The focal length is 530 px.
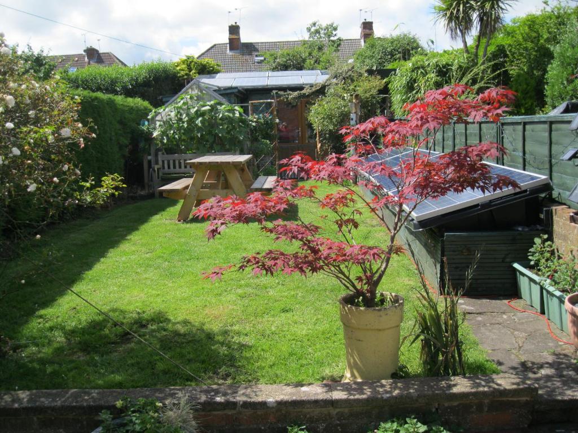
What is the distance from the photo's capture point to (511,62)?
1302 cm

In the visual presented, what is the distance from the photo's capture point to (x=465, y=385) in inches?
119

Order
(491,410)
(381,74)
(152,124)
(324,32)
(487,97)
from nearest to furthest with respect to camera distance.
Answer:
(491,410)
(487,97)
(152,124)
(381,74)
(324,32)

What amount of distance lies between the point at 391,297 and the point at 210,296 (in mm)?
2189

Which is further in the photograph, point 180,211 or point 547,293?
point 180,211

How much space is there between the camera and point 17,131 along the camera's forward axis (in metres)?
3.76

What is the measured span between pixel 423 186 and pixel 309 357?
1530 millimetres

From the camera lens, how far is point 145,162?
12375 millimetres

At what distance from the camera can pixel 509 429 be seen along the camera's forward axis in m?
3.05

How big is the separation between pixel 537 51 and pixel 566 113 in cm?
843

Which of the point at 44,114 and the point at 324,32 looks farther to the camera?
the point at 324,32

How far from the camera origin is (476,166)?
3.27 m

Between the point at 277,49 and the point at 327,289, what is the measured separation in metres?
36.9

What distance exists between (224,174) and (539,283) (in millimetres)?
6742

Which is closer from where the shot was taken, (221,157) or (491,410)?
(491,410)

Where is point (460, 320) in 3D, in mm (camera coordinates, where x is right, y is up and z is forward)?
(1405, -854, 4309)

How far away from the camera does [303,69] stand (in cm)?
3088

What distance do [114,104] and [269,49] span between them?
29637mm

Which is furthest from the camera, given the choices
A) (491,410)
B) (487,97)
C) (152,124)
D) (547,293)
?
(152,124)

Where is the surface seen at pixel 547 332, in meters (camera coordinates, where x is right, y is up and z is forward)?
(2.09, -0.94, 4.25)

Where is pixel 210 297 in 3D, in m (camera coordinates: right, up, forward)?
(-0.77, -0.80, 5.20)

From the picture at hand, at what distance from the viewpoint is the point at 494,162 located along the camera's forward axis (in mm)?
6938

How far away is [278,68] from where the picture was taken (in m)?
31.1
